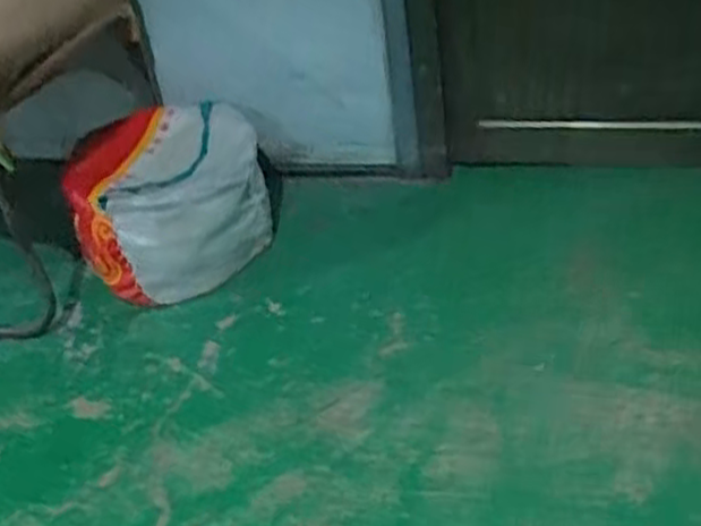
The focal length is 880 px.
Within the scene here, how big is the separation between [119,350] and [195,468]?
268mm

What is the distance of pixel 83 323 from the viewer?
1355 mm

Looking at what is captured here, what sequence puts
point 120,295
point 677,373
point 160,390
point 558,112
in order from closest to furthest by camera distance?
point 677,373 → point 160,390 → point 120,295 → point 558,112

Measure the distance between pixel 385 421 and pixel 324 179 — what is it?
0.645 metres

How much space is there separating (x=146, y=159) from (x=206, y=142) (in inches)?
4.03

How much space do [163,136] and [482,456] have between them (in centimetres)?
78.4

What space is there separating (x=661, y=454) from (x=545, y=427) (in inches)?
5.26

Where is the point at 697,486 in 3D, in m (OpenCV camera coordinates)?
(0.379, 0.245, 0.949)

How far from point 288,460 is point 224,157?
0.565 metres

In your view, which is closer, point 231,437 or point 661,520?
point 661,520

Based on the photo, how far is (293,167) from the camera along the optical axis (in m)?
1.634

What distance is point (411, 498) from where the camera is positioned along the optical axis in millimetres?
1004

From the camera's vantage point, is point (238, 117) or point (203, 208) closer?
point (203, 208)

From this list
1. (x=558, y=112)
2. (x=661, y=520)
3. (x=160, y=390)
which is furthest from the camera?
(x=558, y=112)

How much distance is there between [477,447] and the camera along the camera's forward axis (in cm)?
103.2

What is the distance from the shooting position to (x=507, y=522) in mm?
945

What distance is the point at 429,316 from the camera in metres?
1.250

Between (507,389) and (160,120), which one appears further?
(160,120)

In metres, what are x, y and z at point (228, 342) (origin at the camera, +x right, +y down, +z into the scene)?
(-0.174, 0.114, 1.260)

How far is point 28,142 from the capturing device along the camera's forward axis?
155.9 centimetres

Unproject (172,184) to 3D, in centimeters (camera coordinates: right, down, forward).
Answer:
(-26.6, -11.8, 132.2)

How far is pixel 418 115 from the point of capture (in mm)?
1596

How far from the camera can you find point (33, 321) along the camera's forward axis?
1386mm
